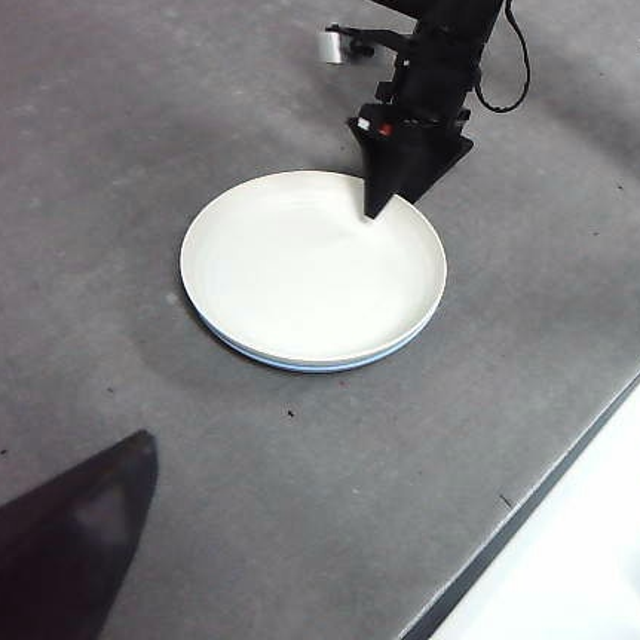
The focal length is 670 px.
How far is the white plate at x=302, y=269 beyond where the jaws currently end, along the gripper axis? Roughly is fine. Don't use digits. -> four hundred twelve millimetres
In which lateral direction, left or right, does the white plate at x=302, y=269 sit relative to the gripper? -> left
